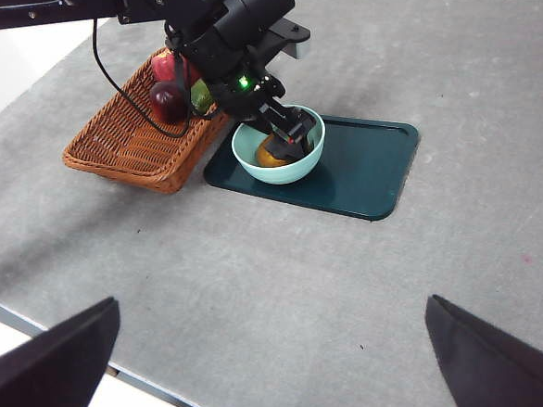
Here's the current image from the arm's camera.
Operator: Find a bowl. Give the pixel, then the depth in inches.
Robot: (247,158), 21.3 inches
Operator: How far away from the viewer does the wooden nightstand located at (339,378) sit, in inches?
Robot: not found
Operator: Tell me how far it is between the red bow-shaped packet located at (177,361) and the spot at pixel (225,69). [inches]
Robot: red bow-shaped packet not found
